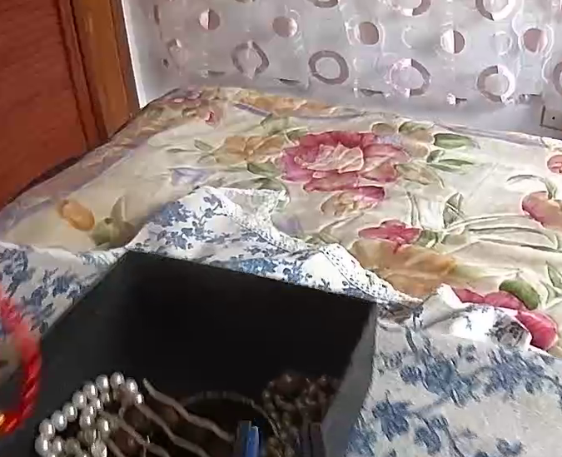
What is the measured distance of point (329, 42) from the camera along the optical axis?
6.346 feet

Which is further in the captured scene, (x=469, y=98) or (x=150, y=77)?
(x=150, y=77)

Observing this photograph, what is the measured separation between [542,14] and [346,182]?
1.216 m

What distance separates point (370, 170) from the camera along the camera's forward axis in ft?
3.463

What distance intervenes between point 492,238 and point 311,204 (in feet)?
1.085

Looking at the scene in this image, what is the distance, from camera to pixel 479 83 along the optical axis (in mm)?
1813

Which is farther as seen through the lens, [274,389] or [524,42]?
[524,42]

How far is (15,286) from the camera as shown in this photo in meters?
0.329

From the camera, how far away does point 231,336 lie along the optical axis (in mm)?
237

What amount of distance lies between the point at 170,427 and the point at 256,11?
2.005 metres

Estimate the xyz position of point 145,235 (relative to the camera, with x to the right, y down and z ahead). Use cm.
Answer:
(-21.4, 0.7, 79.3)

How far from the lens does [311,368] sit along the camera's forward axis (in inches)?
8.90

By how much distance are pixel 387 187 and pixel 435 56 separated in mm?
1087

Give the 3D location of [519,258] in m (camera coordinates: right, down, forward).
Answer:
(0.385, 0.038, 0.768)

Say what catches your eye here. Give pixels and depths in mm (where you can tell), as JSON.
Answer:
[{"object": "floral quilt", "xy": [447, 186], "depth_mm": 990}, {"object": "black box", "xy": [198, 294], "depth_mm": 235}, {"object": "pearl strand", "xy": [82, 435]}]

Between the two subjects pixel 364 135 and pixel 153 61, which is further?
pixel 153 61

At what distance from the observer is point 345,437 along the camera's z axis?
195 millimetres

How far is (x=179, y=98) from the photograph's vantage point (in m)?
1.369
